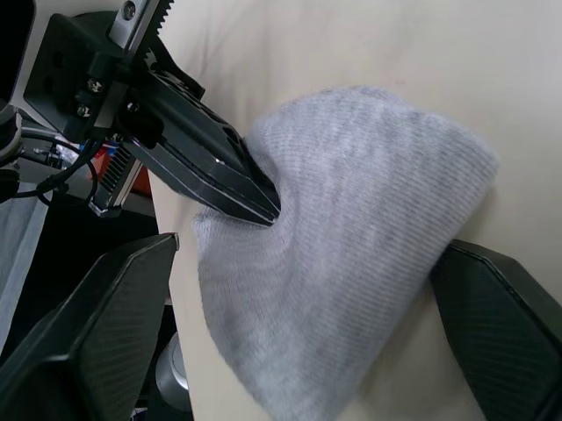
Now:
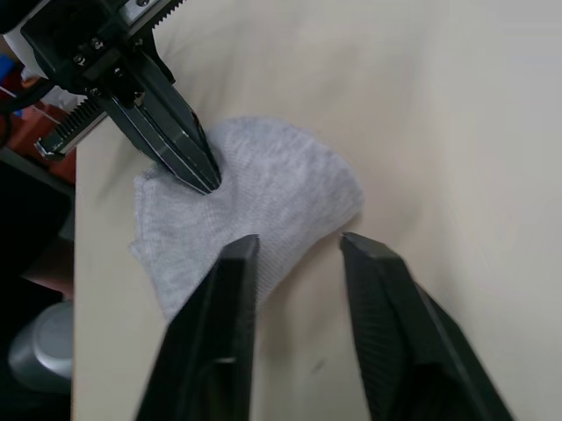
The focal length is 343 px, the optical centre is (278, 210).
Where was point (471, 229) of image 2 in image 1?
out of view
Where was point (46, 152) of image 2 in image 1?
[101, 210]
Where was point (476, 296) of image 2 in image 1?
out of view
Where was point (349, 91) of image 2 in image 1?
[426, 21]
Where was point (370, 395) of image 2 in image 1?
on the gripper
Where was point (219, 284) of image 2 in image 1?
on the gripper
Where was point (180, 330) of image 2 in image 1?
on the gripper
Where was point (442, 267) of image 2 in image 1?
out of view
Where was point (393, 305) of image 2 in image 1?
on the gripper
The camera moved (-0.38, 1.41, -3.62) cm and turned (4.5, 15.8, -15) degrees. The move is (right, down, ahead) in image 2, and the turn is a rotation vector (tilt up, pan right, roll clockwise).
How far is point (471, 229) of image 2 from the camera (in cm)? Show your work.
In image 1: out of view, so can't triangulate
Depth by eye ≈ 10.5 cm
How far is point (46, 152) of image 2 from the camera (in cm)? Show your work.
In image 1: (101, 210)
Lens distortion: small
Without the rotation = (101, 210) rotated by (-4.5, -15.8, 15) degrees = (-37, 170)
Disparity in x = -37 − 46 = -83 px
Pixels from centre = -37 − 278 = -315 px
Depth = (focal length × move right − pixels from centre × move ahead) ÷ disparity = (343 × (-0.38) − (-315) × (-3.62)) ÷ (-83) = (-130.34 − 1140.3) ÷ (-83) = -1270.64 ÷ (-83) = 15.3 cm
